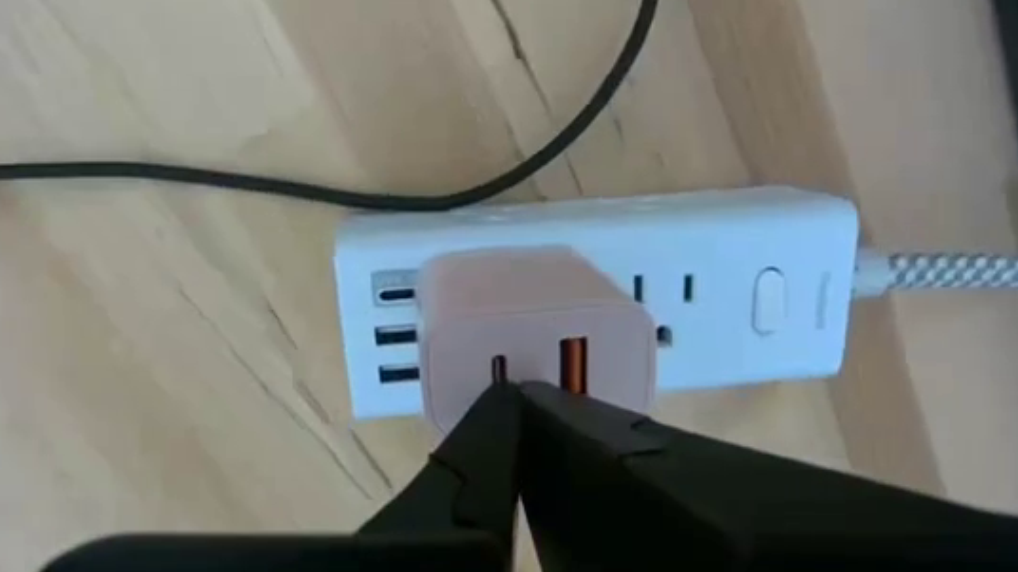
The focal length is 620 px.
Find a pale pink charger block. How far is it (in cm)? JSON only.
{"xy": [528, 324], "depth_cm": 10.5}
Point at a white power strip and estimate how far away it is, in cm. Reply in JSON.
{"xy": [720, 303], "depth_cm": 14.6}
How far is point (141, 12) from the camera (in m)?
0.16
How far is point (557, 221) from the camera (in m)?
0.14
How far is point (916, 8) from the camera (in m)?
0.17
